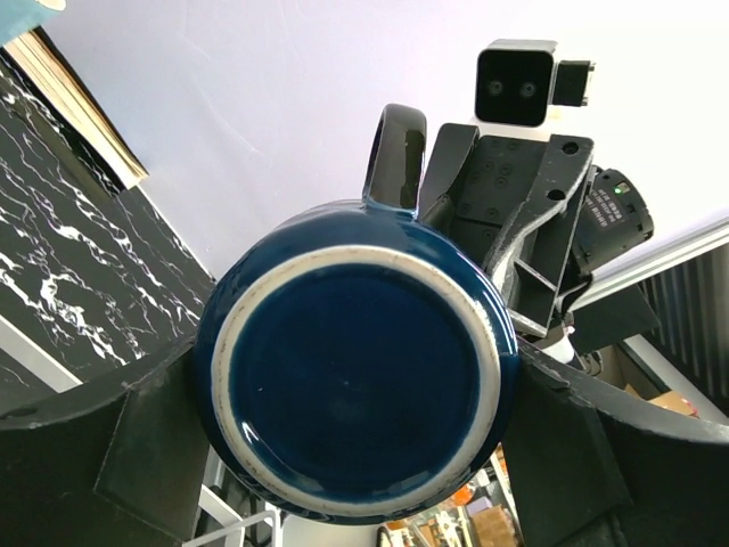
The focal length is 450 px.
Comparing point (365, 135) with point (537, 401), the object at greater depth is point (365, 135).
Of point (494, 264) and point (669, 512), the camera is closer to point (669, 512).
The scene depth at point (468, 155) is 0.24 m.
From where the picture was taken, point (204, 96) is about 0.63 m away.
